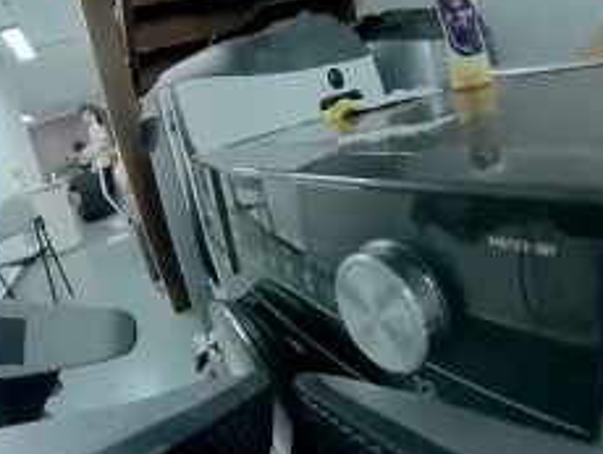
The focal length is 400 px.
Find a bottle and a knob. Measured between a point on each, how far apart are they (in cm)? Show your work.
Bottle: at (457, 22), depth ~ 54.7 cm
Knob: at (394, 303), depth ~ 16.7 cm
Offset in the image plane ~ 36.3 cm
Depth offset = 54.7 - 16.7 = 38.0 cm
Straight-line distance = sqrt(offset in the image plane**2 + depth offset**2) = sqrt(36.3**2 + 38.0**2) = 52.6 cm
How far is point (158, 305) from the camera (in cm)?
199.1
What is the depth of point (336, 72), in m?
0.87
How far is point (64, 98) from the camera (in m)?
3.86
